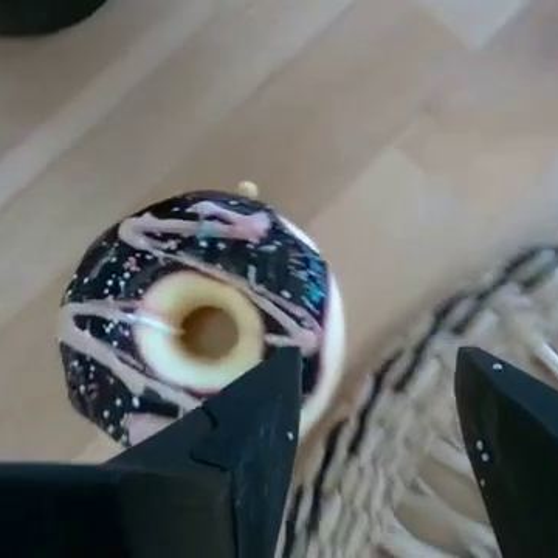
Do we move right or left to line up with the chocolate-iced donut at <196, 324>? Left.
Distance from the jaw tips to the chocolate-iced donut at <196, 324> along the approach axis? 3.3 centimetres.
